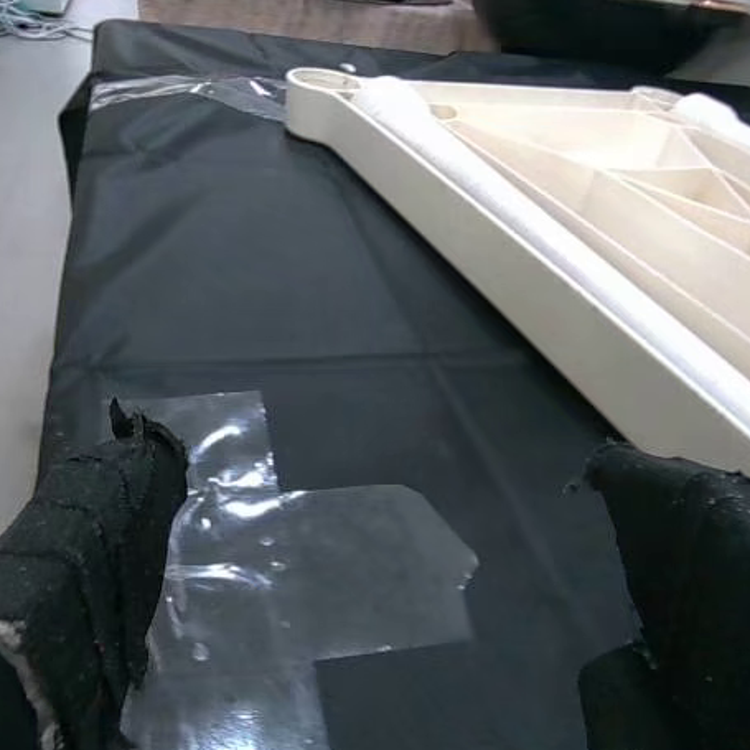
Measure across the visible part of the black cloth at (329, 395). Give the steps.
Real size ≈ 21.3 cm
Edge pixels: (51, 379), (594, 411)
Size in pixels = √((594 - 51)² + (411 - 379)²) = 544 px
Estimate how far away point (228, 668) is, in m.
0.171
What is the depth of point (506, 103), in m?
0.508
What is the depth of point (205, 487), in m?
0.216
